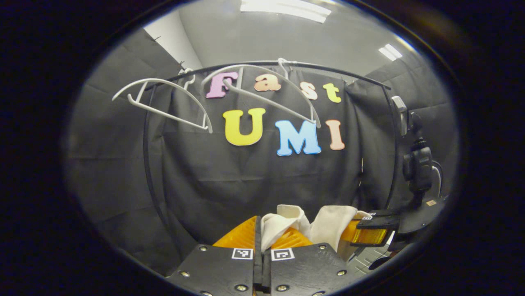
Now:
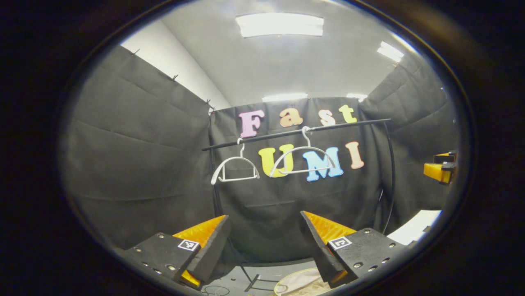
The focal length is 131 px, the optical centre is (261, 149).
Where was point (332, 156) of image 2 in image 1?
[310, 129]
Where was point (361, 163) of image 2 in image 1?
[342, 145]
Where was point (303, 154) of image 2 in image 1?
[276, 123]
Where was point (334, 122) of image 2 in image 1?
[315, 96]
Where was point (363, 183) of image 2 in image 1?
[341, 168]
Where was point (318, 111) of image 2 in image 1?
[300, 82]
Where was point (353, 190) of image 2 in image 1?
[332, 173]
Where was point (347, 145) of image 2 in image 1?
[327, 122]
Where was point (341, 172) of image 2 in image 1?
[318, 150]
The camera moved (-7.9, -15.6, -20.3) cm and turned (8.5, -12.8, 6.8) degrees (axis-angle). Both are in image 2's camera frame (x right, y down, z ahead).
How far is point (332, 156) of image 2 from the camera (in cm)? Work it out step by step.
In image 1: (310, 129)
Lens distortion: too large to triangulate
Depth by eye ≈ 103.7 cm
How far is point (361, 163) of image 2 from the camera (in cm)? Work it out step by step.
In image 1: (342, 145)
Lens distortion: too large to triangulate
Depth by eye ≈ 92.6 cm
